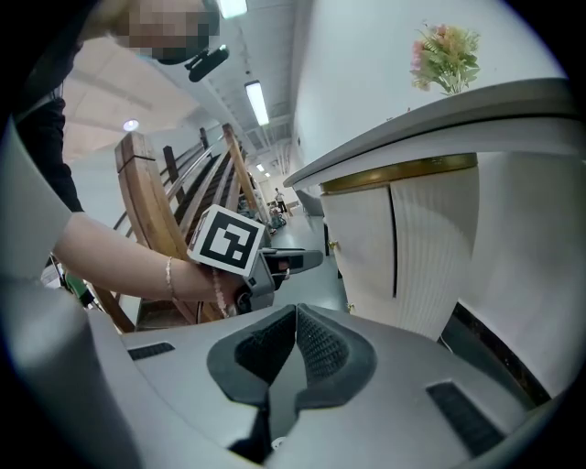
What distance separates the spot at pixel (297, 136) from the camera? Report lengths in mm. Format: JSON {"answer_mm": 2895}
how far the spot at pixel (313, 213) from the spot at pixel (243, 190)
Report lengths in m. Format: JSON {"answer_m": 1.909}
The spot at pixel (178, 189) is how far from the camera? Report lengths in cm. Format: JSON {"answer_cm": 71.3}
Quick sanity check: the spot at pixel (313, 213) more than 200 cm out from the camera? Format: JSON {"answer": false}
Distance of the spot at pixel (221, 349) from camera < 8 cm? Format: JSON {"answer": true}
